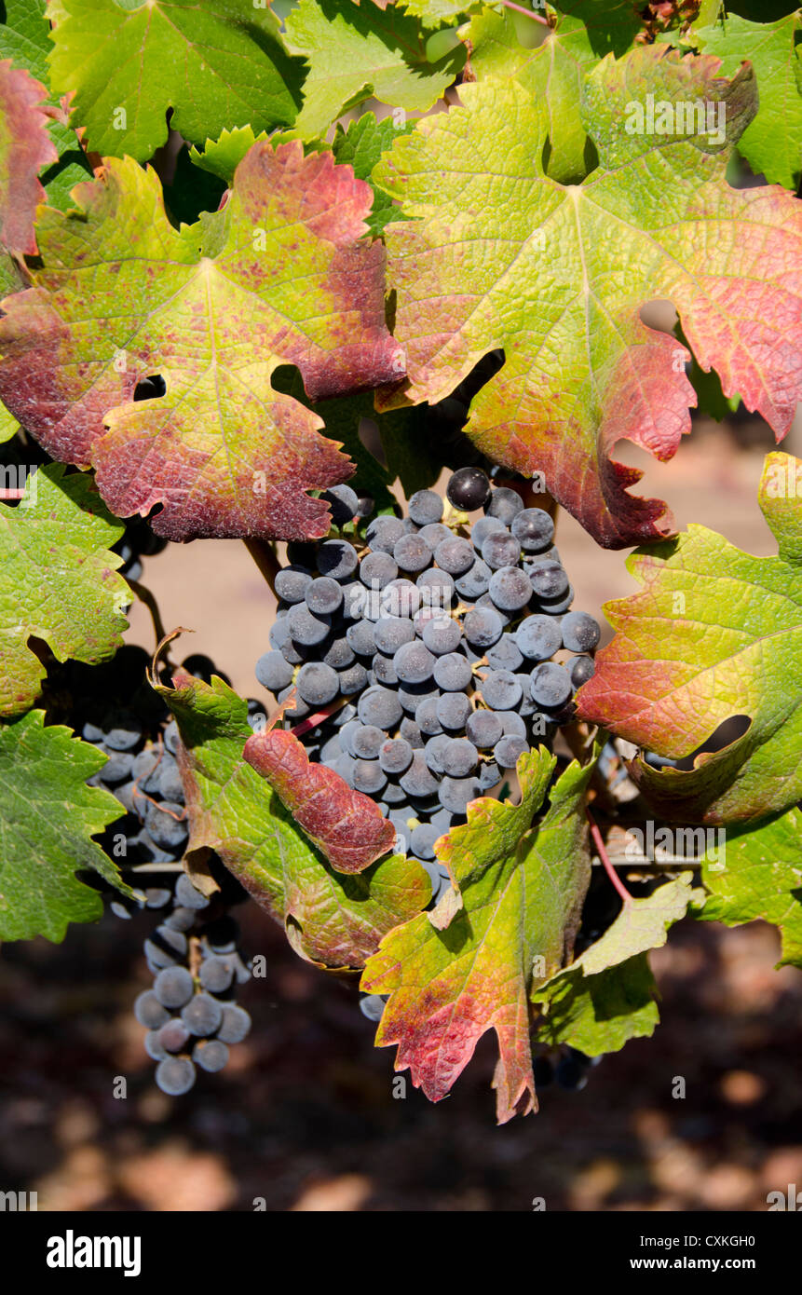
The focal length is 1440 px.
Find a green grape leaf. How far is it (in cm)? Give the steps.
Pixel: (489, 936)
Endpoints: (427, 1095), (553, 757)
Size in the image = sqrt((553 - 427)^2 + (1095 - 757)^2) = 361 px
Actual size: about 10.8 cm
Distance = focal length * actual size / size in the image = 1440 * 10.8 / 361 = 43.1 cm
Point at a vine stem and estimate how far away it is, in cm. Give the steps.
Pixel: (606, 860)
Endpoints: (587, 811), (627, 903)
Size in the image = sqrt((627 - 587)^2 + (903 - 811)^2) = 100 px
Actual size: about 3.3 cm
Distance = focal length * actual size / size in the image = 1440 * 3.3 / 100 = 47.5 cm
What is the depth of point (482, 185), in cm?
40.3
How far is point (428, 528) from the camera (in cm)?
44.3
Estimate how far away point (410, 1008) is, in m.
0.42
